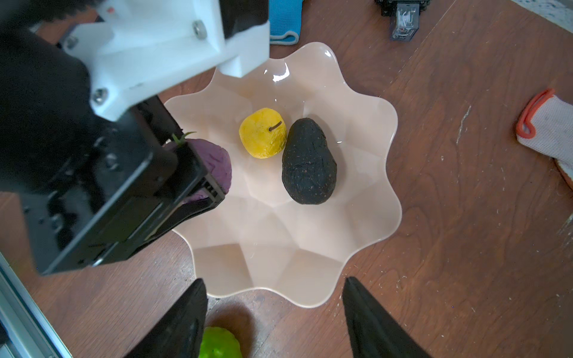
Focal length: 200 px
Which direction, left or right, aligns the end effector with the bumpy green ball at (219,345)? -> left
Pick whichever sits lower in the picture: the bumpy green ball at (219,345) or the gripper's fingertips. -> the bumpy green ball at (219,345)
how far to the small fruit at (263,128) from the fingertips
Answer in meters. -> 0.161 meters
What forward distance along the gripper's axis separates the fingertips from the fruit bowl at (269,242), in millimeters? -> 106 millimeters
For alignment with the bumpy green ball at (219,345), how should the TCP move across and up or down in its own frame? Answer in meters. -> left: 0.053 meters; down: 0.143 meters
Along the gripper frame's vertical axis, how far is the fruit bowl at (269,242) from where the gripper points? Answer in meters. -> down: 0.076 meters
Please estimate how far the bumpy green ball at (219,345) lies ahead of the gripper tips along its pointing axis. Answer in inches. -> 1.8 inches
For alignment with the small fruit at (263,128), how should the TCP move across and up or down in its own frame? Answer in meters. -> left: 0.010 meters; up: 0.029 meters
